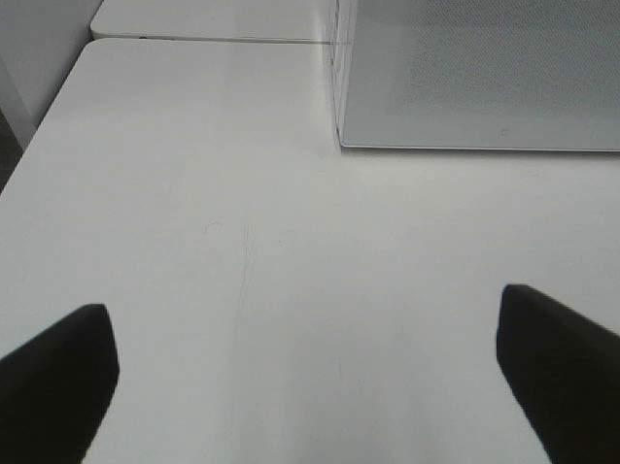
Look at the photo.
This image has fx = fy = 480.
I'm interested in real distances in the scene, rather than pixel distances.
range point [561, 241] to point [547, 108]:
14 centimetres
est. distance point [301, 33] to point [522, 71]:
37 centimetres
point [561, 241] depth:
47 centimetres
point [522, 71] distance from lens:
45 centimetres
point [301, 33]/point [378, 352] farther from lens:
Point [301, 33]
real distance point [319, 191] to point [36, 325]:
28 centimetres
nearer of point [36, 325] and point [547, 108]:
Point [36, 325]
